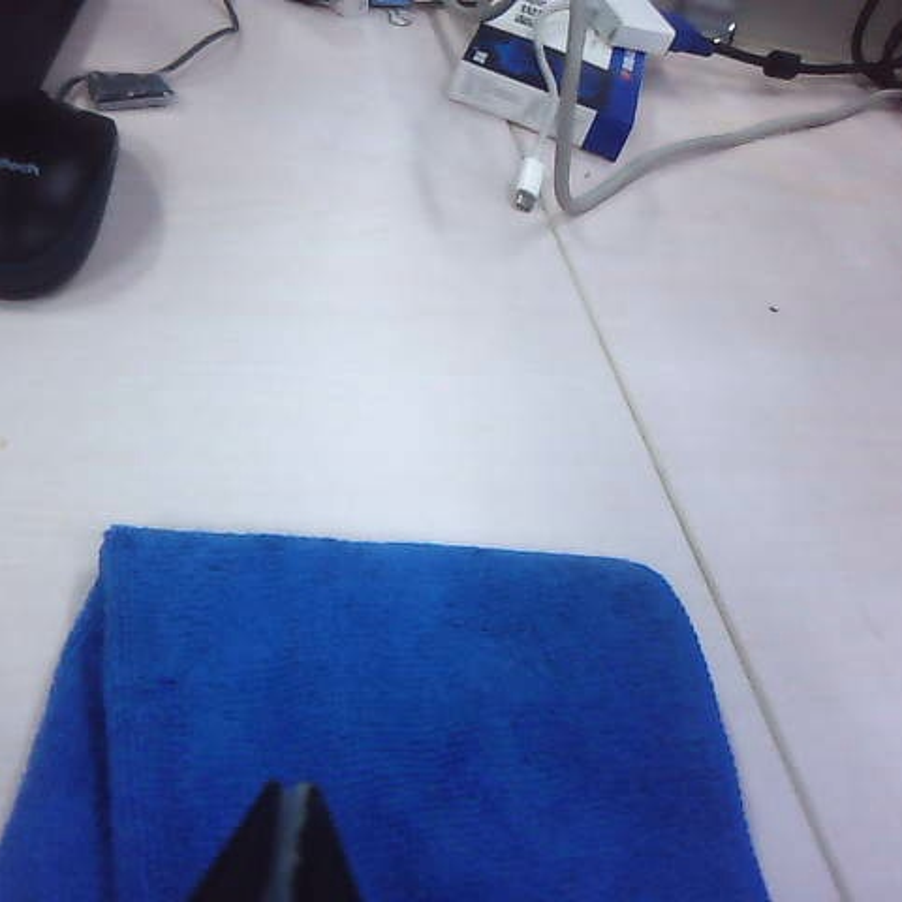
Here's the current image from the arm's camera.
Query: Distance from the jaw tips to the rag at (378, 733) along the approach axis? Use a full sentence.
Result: To be level with the rag at (378, 733), the gripper must still advance 3.2 inches.
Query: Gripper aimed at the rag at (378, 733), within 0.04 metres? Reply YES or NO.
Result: NO
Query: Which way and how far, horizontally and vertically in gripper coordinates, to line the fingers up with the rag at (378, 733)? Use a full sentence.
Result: The sideways and vertical offset from the gripper's axis to the rag at (378, 733) is 0.4 inches right and 3.1 inches down.
